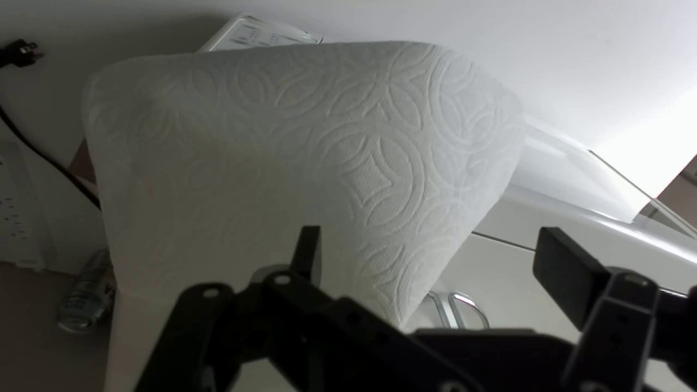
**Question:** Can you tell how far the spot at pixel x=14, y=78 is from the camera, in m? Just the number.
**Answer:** 0.488

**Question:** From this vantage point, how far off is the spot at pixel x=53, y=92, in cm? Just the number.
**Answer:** 50.1

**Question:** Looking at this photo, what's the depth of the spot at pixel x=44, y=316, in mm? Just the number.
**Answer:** 588

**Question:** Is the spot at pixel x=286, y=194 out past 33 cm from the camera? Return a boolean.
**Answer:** false

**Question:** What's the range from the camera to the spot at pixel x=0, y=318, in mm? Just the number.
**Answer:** 570

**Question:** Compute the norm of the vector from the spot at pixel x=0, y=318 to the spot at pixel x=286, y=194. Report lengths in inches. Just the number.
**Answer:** 24.5

